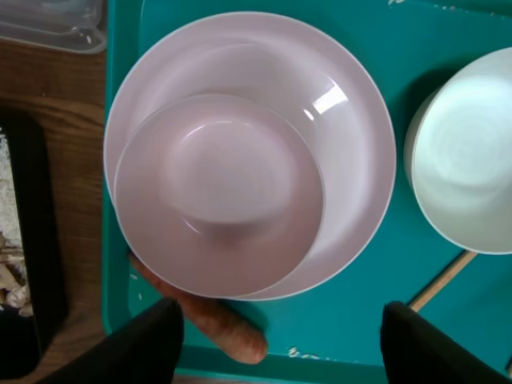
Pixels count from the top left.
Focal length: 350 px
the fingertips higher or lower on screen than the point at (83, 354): higher
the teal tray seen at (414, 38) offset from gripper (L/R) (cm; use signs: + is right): 9
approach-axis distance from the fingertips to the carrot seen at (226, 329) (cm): 11
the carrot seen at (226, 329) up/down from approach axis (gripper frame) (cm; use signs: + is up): -12
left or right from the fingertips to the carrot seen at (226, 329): left
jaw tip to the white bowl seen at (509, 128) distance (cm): 22
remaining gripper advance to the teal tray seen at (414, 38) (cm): 18
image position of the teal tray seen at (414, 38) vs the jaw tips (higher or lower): higher
